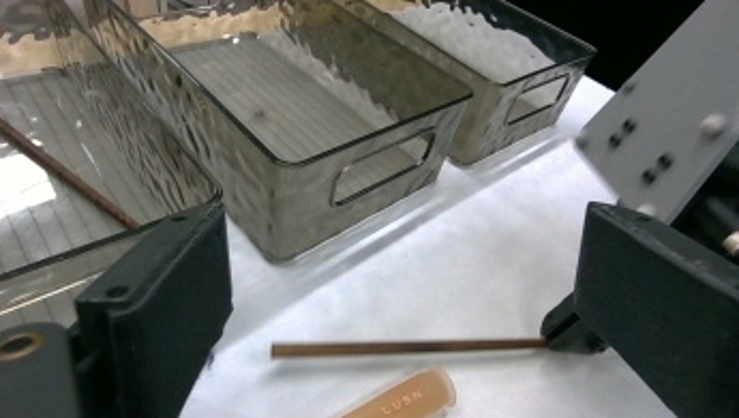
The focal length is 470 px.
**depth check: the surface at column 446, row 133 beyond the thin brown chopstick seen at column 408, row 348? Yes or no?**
yes

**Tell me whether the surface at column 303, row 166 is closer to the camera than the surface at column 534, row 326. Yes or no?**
yes

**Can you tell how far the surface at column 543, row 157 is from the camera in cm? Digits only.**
40.2

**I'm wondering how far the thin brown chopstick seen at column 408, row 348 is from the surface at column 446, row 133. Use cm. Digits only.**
14.3

